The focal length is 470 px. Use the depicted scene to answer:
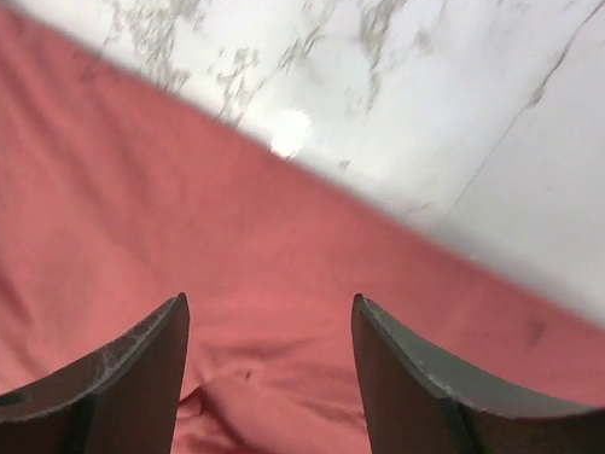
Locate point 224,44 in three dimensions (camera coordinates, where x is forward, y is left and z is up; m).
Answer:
(0.230, 0.038, 0.089)

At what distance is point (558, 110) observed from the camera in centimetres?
19.8

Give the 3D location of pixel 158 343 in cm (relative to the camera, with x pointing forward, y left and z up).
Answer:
(10.8, 3.4, -2.7)

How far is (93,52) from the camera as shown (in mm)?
250

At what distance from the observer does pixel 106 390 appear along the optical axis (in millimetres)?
77

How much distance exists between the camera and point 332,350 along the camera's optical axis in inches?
9.50

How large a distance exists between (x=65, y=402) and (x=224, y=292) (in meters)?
0.185

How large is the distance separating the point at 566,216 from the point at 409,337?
13.1 cm

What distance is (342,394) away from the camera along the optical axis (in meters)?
0.242

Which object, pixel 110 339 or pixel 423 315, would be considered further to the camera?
pixel 110 339

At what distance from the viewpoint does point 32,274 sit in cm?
28.8

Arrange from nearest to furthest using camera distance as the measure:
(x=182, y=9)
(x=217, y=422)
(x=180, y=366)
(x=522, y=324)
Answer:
(x=180, y=366) < (x=522, y=324) < (x=182, y=9) < (x=217, y=422)

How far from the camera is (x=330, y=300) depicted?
23.7cm

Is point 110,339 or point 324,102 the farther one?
point 110,339

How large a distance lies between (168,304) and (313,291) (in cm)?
11.5

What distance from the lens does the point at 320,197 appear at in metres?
0.228

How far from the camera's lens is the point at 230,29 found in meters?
0.228

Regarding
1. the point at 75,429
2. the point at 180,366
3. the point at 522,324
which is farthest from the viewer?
the point at 522,324

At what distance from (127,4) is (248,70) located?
7.6 centimetres

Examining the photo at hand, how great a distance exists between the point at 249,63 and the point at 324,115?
0.147 feet

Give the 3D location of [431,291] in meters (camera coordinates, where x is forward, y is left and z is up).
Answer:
(0.220, -0.059, -0.030)

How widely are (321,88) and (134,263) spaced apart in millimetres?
142

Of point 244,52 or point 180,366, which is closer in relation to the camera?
point 180,366
